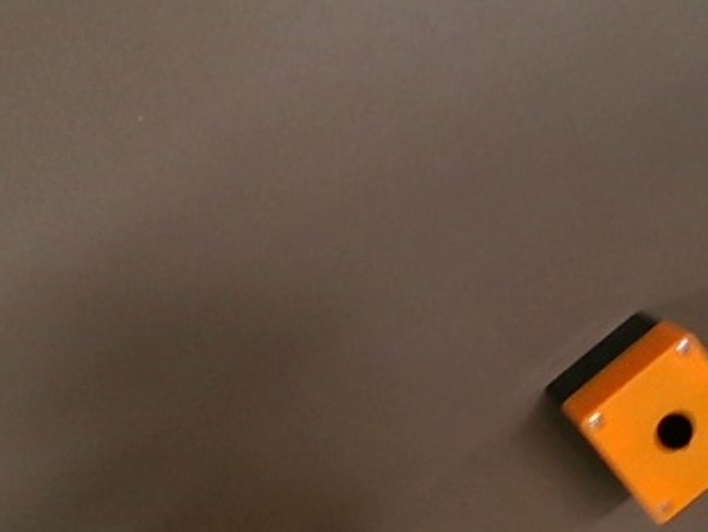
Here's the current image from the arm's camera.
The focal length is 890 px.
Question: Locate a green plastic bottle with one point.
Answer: Can't see any green plastic bottle.

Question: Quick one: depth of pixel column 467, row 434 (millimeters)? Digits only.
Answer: 495

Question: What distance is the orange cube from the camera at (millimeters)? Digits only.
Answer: 449

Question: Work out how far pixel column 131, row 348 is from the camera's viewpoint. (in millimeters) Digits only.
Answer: 472

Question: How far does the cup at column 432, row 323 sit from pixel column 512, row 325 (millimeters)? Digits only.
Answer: No cup visible.

